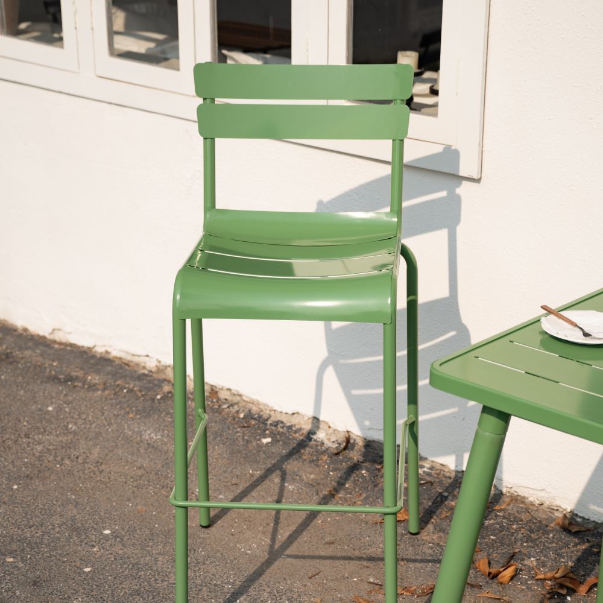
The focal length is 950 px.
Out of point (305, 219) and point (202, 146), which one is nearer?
point (305, 219)

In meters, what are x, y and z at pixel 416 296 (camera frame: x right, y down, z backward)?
(0.28, -0.01, -2.33)

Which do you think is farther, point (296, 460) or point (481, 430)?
point (296, 460)

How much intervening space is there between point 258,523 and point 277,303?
0.99 m

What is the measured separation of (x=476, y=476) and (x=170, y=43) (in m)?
2.16

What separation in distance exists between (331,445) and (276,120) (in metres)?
1.20

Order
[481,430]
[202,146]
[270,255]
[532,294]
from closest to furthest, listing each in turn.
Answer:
[481,430] → [270,255] → [532,294] → [202,146]

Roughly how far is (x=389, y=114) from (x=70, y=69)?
1.60 m

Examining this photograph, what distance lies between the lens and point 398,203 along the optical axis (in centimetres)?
219

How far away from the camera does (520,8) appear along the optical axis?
92.0 inches

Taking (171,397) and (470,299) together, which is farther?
(171,397)

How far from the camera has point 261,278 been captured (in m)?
1.95

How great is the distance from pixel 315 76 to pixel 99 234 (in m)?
1.52

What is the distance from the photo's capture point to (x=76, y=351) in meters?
3.69

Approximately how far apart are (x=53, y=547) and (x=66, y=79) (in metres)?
1.66

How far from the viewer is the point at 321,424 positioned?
310 cm

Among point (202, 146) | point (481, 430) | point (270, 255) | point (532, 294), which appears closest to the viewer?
point (481, 430)

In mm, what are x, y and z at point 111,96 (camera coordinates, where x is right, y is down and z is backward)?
(-646, -698, -3252)

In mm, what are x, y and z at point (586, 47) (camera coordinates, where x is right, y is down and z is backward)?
(674, -601, -2258)

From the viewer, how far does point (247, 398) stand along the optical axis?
10.7ft

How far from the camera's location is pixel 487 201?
8.32ft

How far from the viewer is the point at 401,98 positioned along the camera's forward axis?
2.16m

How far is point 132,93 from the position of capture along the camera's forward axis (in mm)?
3184
